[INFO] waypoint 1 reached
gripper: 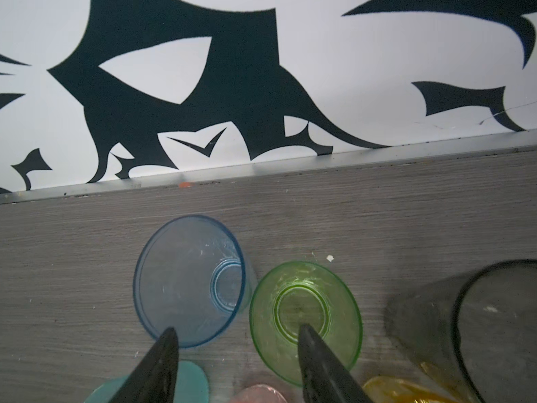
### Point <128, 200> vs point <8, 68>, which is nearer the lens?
Point <8, 68>

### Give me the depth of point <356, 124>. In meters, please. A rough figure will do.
0.30 m

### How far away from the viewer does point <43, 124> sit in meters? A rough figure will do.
0.27 m

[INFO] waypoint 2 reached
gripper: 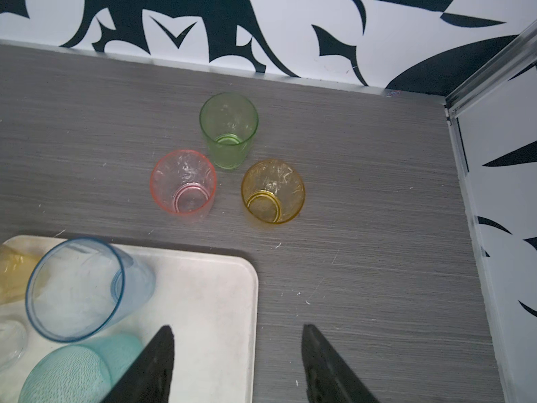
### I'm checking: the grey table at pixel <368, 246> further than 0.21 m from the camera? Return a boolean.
True

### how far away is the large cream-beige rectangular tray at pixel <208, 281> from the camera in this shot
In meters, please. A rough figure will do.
0.33 m

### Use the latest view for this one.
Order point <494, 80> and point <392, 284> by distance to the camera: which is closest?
Point <392, 284>

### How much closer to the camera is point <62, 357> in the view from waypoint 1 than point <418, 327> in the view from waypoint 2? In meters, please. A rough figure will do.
0.09 m

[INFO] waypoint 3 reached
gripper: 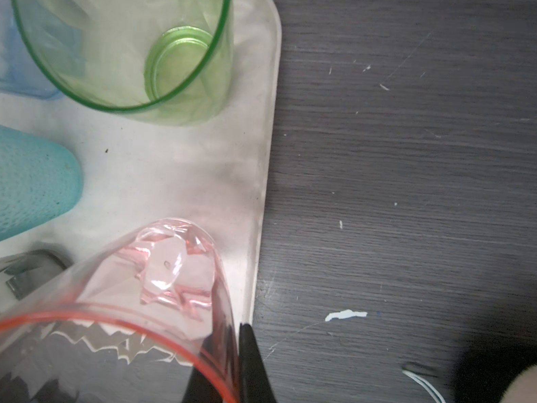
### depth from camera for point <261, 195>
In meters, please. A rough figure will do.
0.18 m

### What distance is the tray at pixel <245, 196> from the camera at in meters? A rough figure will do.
0.18 m

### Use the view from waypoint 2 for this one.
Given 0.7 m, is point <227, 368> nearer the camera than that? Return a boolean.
True

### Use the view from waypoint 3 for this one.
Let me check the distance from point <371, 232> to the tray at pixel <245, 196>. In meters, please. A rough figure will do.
0.10 m

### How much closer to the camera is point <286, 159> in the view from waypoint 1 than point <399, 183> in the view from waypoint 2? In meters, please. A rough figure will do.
0.09 m

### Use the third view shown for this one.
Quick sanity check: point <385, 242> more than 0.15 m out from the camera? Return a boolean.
True

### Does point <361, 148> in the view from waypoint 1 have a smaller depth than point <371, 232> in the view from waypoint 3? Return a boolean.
False

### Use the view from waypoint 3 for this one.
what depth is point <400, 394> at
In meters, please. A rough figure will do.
0.21 m

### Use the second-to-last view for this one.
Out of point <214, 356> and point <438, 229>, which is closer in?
Point <214, 356>

